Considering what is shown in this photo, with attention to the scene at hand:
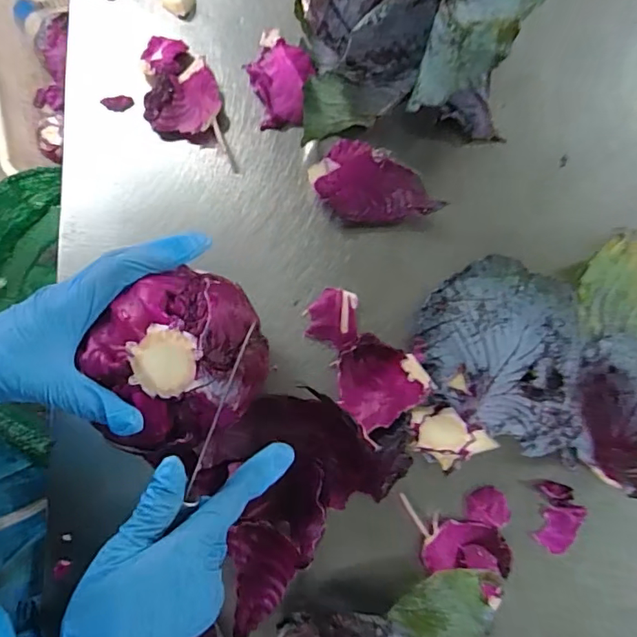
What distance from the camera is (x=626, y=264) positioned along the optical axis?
46.9 centimetres

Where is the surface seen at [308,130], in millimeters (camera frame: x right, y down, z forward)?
(-9, -178, 485)

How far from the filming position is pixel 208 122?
0.481 meters

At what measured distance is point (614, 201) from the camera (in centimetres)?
49.4

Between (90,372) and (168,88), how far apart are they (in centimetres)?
31.3

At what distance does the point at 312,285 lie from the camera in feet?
1.545

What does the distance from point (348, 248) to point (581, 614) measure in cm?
36.9

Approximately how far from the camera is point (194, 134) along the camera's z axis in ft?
1.604

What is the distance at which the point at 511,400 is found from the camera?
0.425m

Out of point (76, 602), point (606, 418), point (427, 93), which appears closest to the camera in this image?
point (76, 602)

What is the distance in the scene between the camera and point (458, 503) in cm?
43.8

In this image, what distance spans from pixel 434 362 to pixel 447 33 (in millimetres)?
260

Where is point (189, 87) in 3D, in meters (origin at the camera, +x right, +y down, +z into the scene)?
(-0.124, -0.223, 0.494)

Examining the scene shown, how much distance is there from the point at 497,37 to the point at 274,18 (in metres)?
0.251

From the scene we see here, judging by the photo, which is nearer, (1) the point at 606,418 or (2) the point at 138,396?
(2) the point at 138,396

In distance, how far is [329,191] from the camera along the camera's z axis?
1.572ft

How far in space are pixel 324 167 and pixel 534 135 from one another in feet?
0.696

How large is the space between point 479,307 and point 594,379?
12.1 centimetres

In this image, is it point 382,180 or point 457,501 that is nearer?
point 457,501

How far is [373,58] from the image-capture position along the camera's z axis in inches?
17.05

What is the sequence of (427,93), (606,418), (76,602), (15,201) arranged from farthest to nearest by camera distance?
(15,201)
(606,418)
(427,93)
(76,602)

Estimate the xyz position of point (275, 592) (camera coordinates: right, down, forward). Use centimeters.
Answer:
(-3.5, 22.3, 41.7)

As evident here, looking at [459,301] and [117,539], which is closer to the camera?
[117,539]
